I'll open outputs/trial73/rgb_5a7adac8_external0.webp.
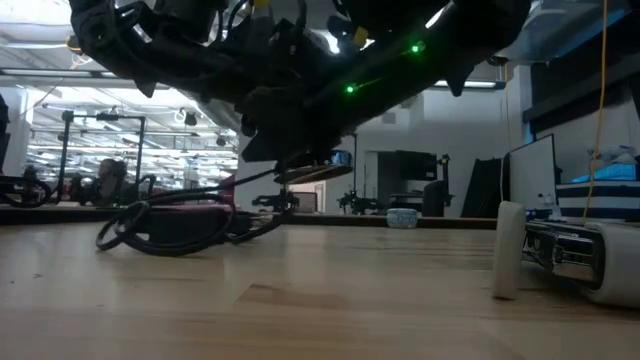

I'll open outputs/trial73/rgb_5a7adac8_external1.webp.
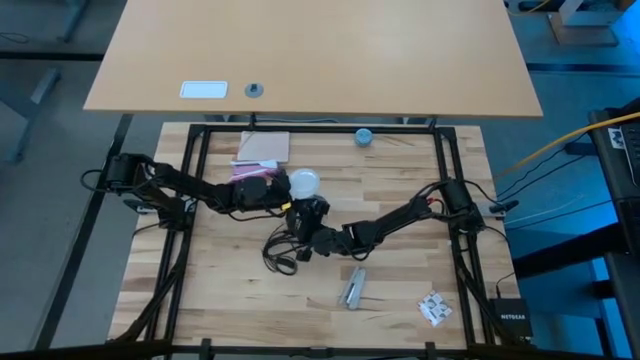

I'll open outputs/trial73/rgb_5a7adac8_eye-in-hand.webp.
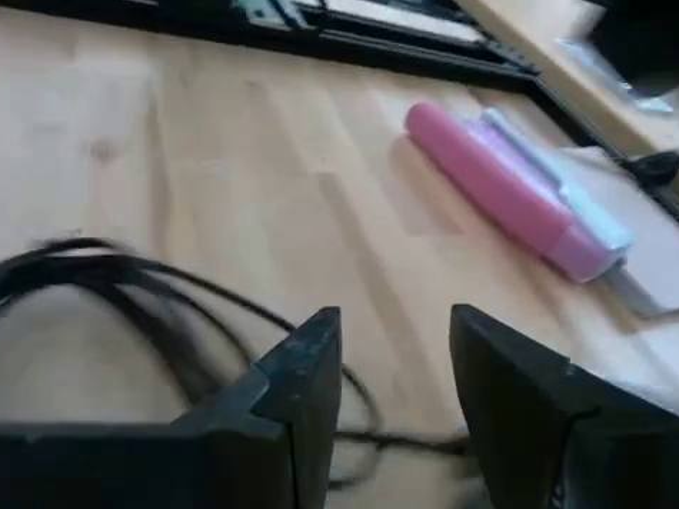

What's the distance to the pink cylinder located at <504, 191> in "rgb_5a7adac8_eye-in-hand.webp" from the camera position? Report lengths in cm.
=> Around 30.1cm.
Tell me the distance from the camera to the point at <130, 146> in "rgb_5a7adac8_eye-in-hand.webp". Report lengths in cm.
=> Around 25.3cm.
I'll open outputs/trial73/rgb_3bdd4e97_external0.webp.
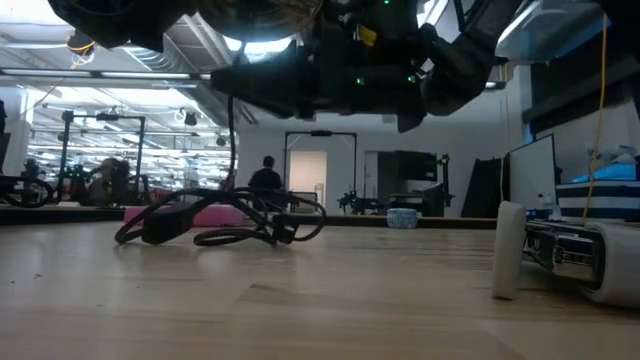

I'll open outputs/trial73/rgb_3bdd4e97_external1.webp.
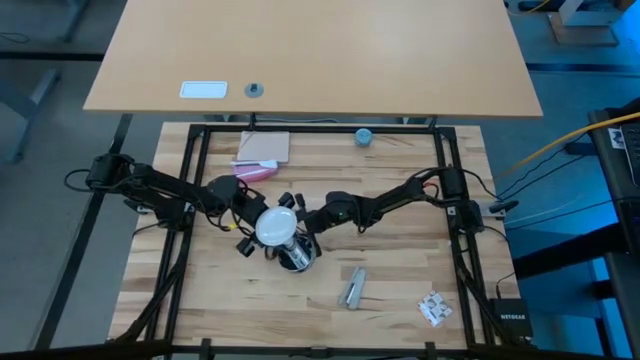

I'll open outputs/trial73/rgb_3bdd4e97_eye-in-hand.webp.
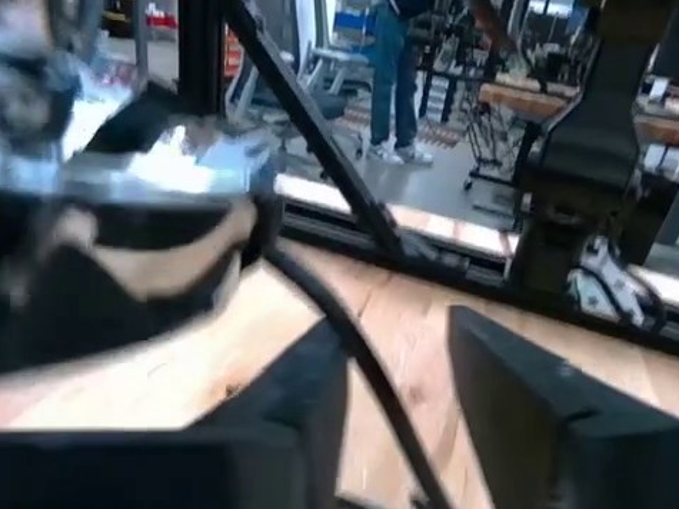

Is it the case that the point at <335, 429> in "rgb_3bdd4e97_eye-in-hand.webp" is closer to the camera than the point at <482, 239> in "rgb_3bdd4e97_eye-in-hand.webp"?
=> Yes.
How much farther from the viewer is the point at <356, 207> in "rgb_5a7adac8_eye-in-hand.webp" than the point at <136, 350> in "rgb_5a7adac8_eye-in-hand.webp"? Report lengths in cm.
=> Around 10.1cm.
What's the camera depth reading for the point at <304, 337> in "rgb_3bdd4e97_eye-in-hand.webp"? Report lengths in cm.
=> Around 8.7cm.
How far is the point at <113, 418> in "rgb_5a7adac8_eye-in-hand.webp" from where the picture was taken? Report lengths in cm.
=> Around 15.8cm.
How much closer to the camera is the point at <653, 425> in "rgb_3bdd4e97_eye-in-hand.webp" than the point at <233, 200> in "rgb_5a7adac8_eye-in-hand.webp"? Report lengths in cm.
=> 19.4cm.
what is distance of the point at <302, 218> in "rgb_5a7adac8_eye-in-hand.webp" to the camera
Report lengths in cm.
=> Around 25.7cm.
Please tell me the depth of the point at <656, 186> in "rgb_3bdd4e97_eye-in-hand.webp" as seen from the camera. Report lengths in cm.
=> Around 192.8cm.
